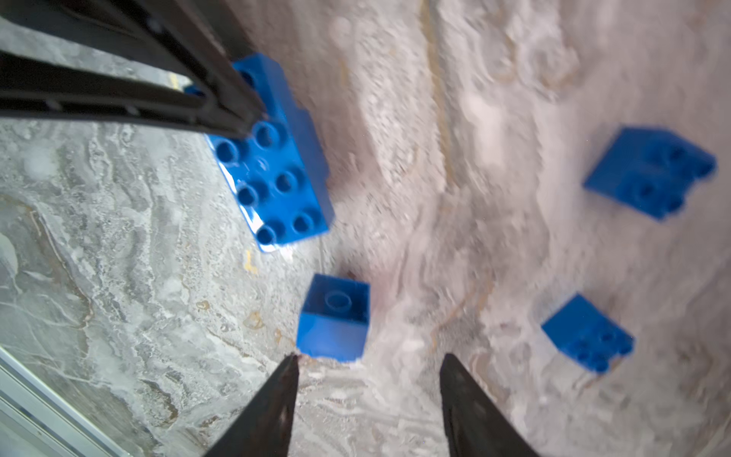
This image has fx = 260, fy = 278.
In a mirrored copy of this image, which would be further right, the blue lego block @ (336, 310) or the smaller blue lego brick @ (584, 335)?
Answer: The blue lego block.
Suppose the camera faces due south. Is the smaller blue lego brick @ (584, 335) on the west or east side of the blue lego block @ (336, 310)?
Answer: West.
